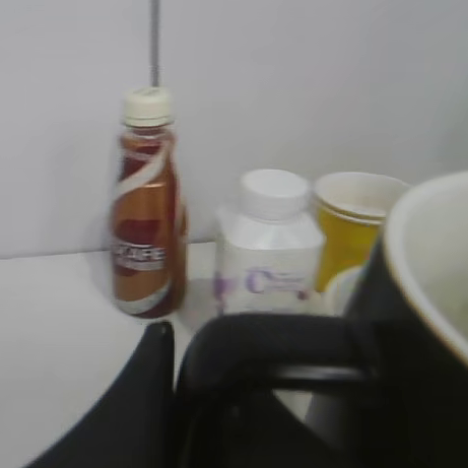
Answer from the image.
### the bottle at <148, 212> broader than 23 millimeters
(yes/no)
Yes.

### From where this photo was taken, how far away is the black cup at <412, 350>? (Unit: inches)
Roughly 2.8 inches.

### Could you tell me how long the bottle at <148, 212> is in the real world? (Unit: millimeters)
Roughly 160 millimeters.

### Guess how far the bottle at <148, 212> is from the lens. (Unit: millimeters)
Roughly 329 millimeters.

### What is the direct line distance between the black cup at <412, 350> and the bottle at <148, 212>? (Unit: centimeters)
Roughly 26.3 centimeters.

